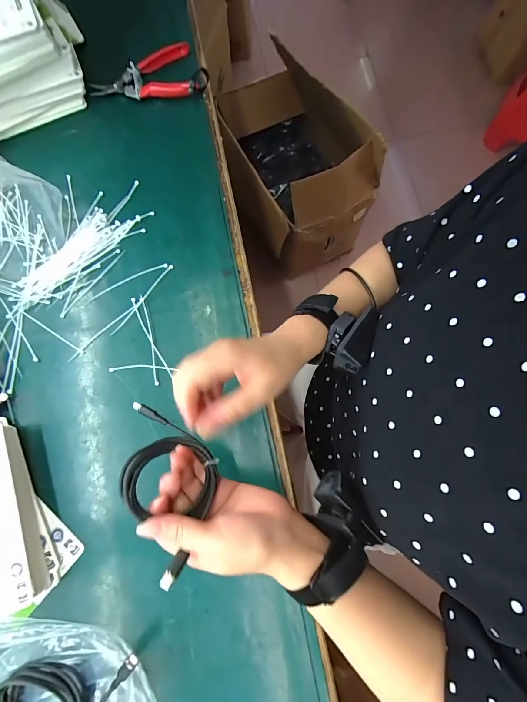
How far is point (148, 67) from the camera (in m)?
0.467
